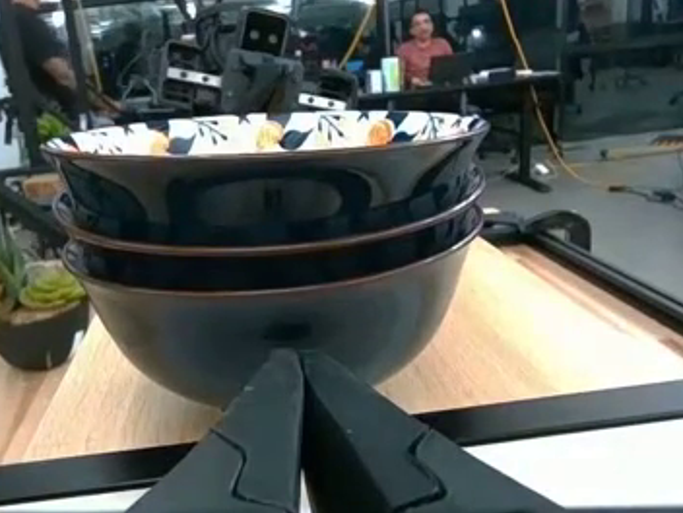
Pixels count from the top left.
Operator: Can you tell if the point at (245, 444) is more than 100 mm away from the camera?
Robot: no
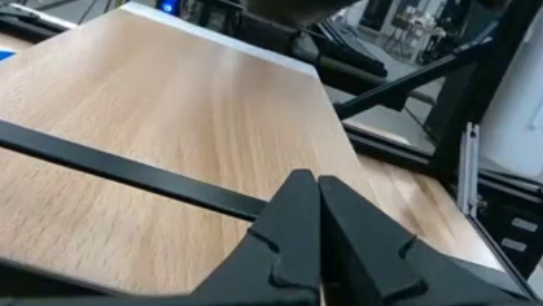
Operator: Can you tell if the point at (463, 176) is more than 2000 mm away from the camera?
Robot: no
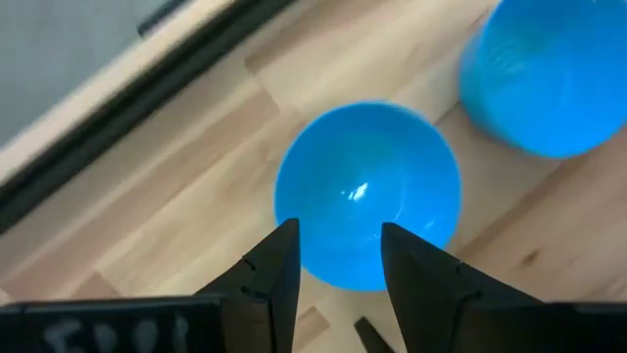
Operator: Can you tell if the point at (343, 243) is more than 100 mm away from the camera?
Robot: yes
